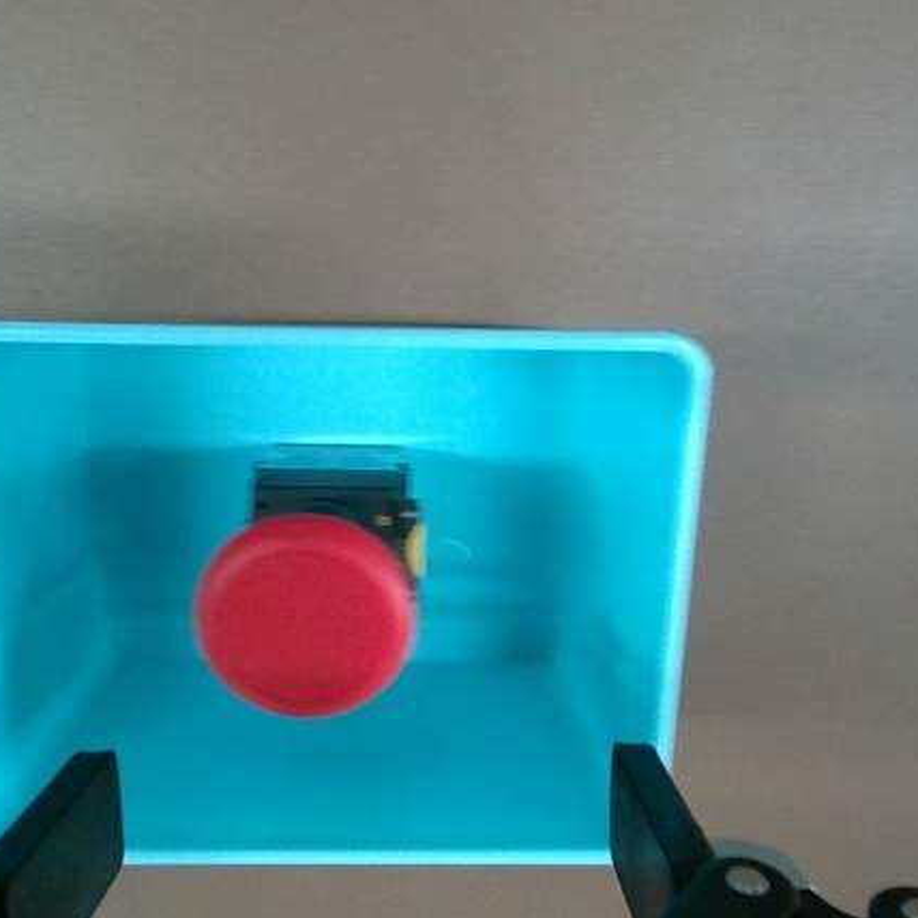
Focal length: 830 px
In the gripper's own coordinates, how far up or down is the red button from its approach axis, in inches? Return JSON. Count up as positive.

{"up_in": 1.5}

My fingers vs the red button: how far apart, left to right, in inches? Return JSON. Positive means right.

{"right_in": -0.4}

